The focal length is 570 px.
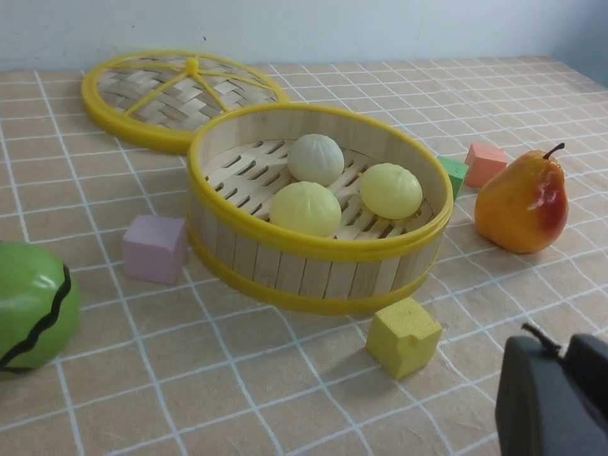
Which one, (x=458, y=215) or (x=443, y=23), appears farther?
(x=443, y=23)

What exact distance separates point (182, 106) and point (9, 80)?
19.9 centimetres

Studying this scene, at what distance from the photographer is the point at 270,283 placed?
0.414 meters

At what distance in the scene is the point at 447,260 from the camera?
0.513 metres

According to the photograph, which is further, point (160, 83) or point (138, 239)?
point (160, 83)

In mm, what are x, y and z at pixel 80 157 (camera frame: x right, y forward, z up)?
(-203, 535, 64)

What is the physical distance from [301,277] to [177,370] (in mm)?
104

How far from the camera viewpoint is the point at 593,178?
28.49 inches

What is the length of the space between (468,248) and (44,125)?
0.424 m

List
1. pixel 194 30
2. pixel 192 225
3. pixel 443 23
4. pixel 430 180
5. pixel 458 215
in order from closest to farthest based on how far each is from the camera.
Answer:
pixel 192 225
pixel 430 180
pixel 458 215
pixel 194 30
pixel 443 23

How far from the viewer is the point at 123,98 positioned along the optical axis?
59.5 cm

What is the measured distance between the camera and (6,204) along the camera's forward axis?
463 mm

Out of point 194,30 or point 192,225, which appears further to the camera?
point 194,30

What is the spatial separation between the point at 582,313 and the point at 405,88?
0.467 m

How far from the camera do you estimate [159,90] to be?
1.989 ft

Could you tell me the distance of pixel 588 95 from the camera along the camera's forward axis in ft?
3.323

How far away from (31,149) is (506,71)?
82.6 centimetres

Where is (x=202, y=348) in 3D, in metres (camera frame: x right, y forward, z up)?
(-0.067, 0.380, -0.079)

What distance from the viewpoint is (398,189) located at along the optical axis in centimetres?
47.2

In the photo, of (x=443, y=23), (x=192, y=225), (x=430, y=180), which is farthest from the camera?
(x=443, y=23)

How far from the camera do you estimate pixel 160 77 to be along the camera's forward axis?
62.8 cm

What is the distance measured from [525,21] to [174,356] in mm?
958

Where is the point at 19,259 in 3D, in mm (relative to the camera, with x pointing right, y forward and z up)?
(-152, 316, -17)
